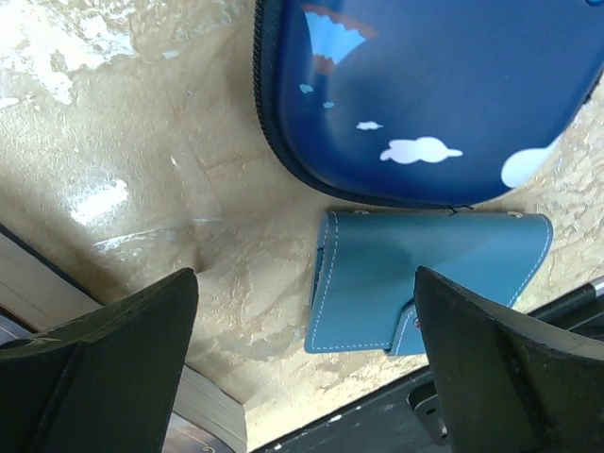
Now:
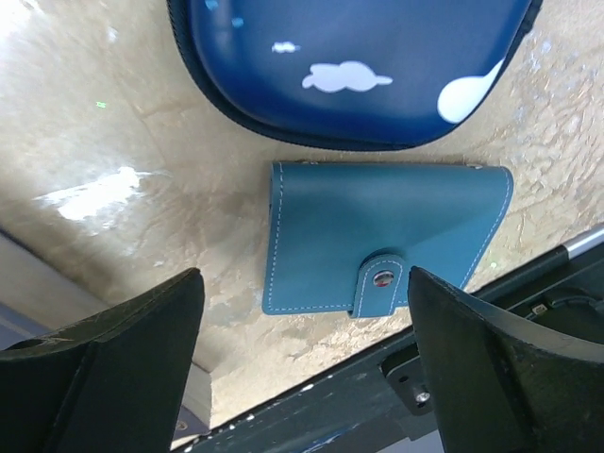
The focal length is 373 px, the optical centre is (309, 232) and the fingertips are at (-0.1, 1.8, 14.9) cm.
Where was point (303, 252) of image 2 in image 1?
[350, 295]
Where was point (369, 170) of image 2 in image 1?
[419, 218]
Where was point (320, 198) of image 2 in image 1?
[372, 246]
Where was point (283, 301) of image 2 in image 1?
[325, 339]
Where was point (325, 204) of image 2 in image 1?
[376, 251]
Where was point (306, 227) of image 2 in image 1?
[356, 273]
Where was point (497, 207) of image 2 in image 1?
[537, 252]
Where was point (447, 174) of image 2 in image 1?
[489, 221]
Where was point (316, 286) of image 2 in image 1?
[358, 325]
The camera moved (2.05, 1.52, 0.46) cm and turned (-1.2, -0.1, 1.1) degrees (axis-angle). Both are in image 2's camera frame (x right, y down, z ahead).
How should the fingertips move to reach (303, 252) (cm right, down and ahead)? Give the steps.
Match in image 1: (350, 295)
Lens distortion: small
With the camera's turn undone = (350, 295) rotated by (1.2, 0.1, -1.1) degrees = (352, 286)
Parallax in x = 352 - 303 = 49 px
Pixels from centre = 352 - 309 = 43 px
Depth = (focal length * move right - pixels from centre * move ahead) / parallax = (373 * 2.05 - 43 * 0.46) / 49 = (764.65 - 19.78) / 49 = 744.87 / 49 = 15.2 cm
Right of the camera = (x - centre x) * depth / focal length = (303 - 309) * 15.2 / 373 = -0.2 cm
Down from the camera = (y - centre y) * depth / focal length = (252 - 232) * 15.2 / 373 = 0.8 cm
Offset = (right, down, depth) - fingertips = (-0.2, 0.8, 15.2) - (-0.1, 1.8, 14.9) = (-0.1, -1.0, 0.3) cm
Between the fingers? maybe
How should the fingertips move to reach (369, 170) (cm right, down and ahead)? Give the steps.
Match in image 1: (419, 218)
Lens distortion: small
With the camera's turn undone = (419, 218) rotated by (1.2, 0.1, -1.1) degrees = (419, 208)
Parallax in x = 419 - 369 = 50 px
Pixels from centre = 419 - 309 = 110 px
Depth = (focal length * move right - pixels from centre * move ahead) / parallax = (373 * 2.05 - 110 * 0.46) / 50 = (764.65 - 50.6) / 50 = 714.05 / 50 = 14.3 cm
Right of the camera = (x - centre x) * depth / focal length = (369 - 309) * 14.3 / 373 = 2.3 cm
Down from the camera = (y - centre y) * depth / focal length = (170 - 232) * 14.3 / 373 = -2.4 cm
Offset = (right, down, depth) - fingertips = (2.3, -2.4, 14.3) - (-0.1, 1.8, 14.9) = (2.4, -4.2, -0.6) cm
Between the fingers? no
